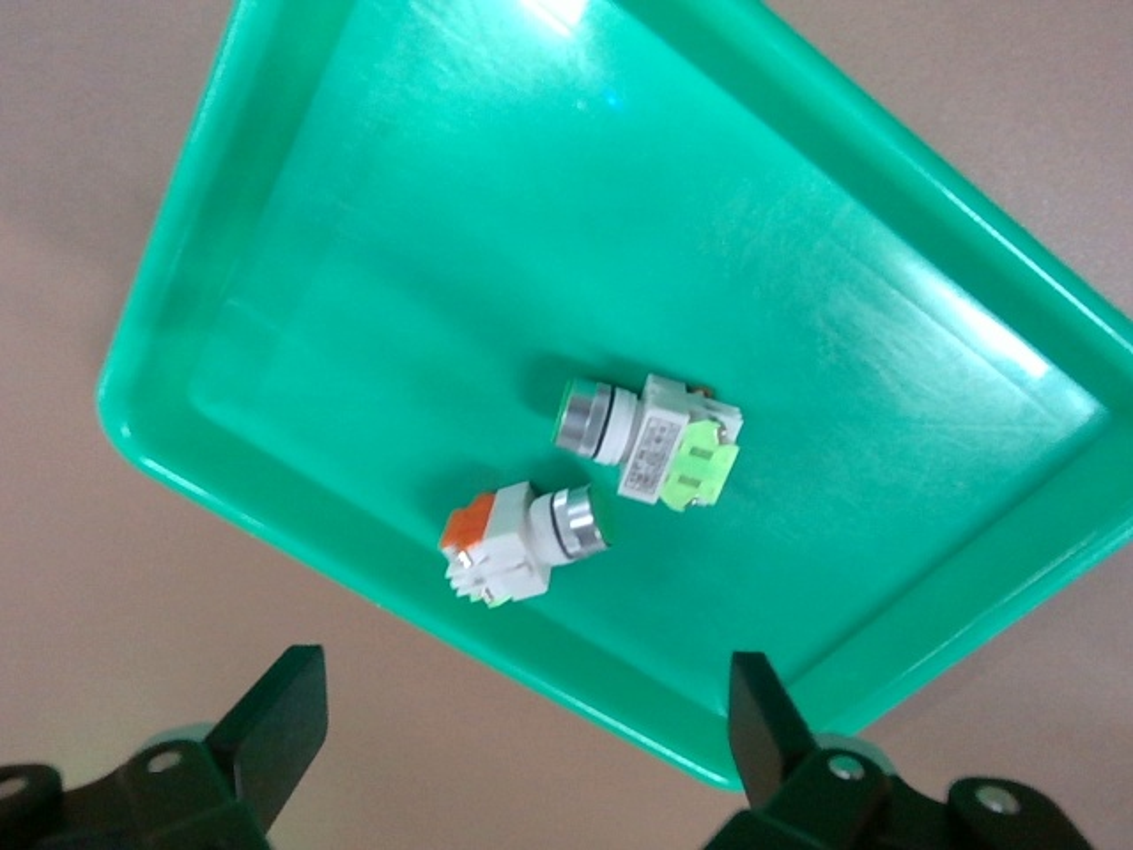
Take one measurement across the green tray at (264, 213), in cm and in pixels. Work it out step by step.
Real size ≈ 33.5 cm
Opposite edges: (203, 98), (1070, 581)
Size in pixels = √((1070 - 203)² + (581 - 98)²) = 992 px
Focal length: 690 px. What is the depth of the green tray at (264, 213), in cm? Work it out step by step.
Distance = focal length · real size / size in pixels = 690 · 33.5 / 992 = 23.3 cm
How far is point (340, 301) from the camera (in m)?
0.253
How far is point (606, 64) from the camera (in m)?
0.210
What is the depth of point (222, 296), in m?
0.254
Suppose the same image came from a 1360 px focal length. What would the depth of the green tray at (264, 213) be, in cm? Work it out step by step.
Distance = focal length · real size / size in pixels = 1360 · 33.5 / 992 = 45.9 cm
